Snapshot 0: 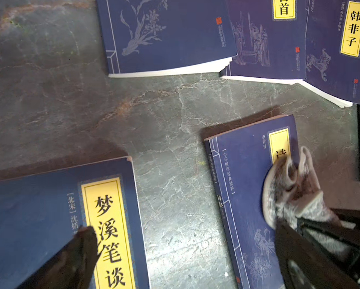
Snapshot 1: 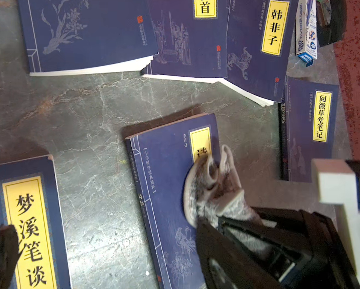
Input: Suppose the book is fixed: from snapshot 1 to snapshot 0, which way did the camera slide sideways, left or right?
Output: left
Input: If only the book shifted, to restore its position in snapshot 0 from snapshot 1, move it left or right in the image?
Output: right
